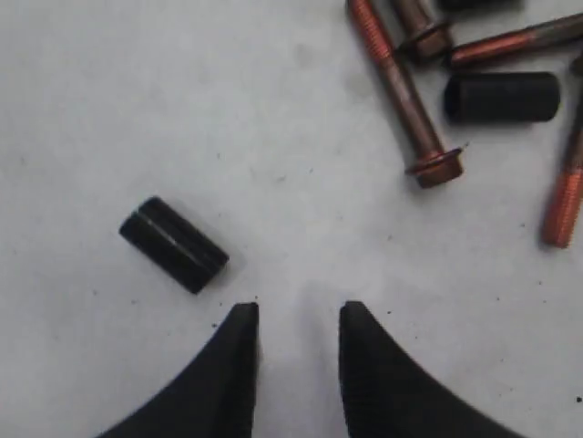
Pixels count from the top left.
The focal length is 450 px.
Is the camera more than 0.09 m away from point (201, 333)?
Yep.
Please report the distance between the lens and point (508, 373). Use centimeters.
About 16.6 cm from the camera.
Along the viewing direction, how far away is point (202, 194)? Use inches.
Somewhere near 5.8 in.
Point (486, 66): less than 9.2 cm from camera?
Nope.
